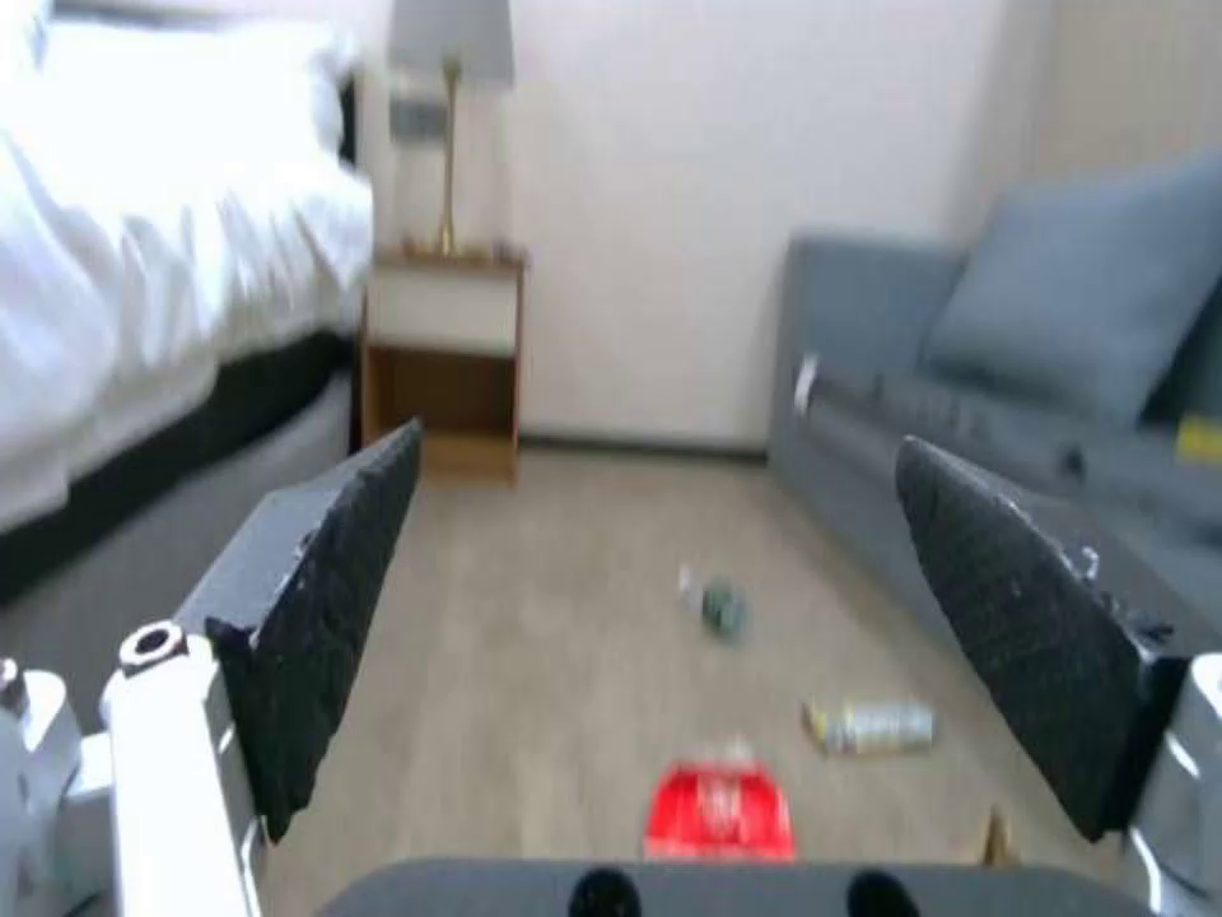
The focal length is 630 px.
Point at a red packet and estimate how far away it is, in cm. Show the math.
Position in the image: (719, 815)
Edge pixels: (650, 805), (788, 810)
Span in pixels = sqrt((788 - 650)**2 + (810 - 805)**2) = 138 px
Actual span ~ 15.2 cm
Distance = focal length * actual span / span in pixels = 630 * 15.2 / 138 = 69.4 cm
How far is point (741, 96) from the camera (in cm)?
187.4
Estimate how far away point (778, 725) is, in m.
0.90
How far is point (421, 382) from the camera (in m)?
1.86
